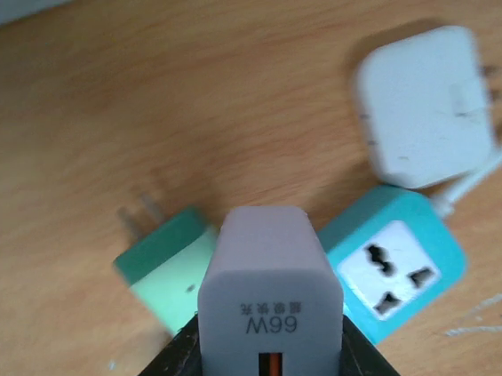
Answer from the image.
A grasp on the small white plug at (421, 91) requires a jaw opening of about 58 mm.
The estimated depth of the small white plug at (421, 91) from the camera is 151 mm.
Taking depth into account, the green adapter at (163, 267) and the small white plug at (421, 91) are 134 mm apart.
